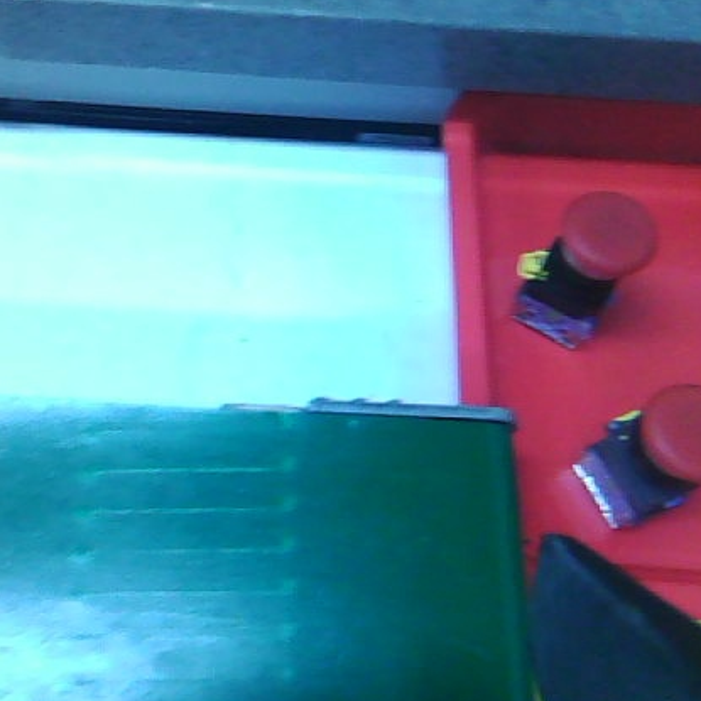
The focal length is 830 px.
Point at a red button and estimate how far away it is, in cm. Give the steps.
Pixel: (693, 431)
Opposite edges: (695, 385), (695, 482)
Apparent size = 482 - 385 = 97 px
Real size: about 3.7 cm
Distance from the camera = focal length * real size / apparent size = 830 * 3.7 / 97 = 31.7 cm
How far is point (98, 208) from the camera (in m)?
0.429
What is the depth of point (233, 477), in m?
0.306
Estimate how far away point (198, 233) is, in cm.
42.4
